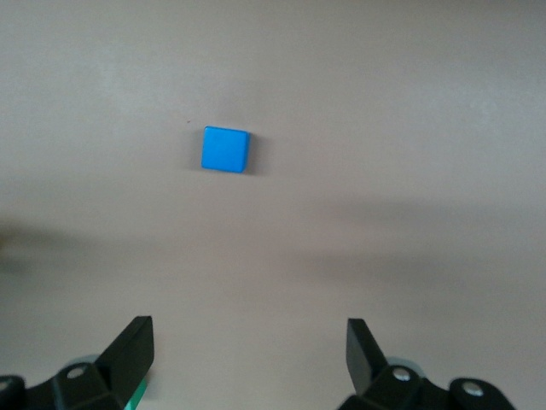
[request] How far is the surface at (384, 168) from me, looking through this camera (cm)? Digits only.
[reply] 43.9
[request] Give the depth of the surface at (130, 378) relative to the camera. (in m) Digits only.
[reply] 0.126
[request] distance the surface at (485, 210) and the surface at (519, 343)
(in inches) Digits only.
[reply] 8.6
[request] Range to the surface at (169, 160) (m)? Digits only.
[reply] 0.438
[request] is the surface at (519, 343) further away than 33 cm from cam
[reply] Yes
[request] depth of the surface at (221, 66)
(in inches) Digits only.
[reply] 16.3
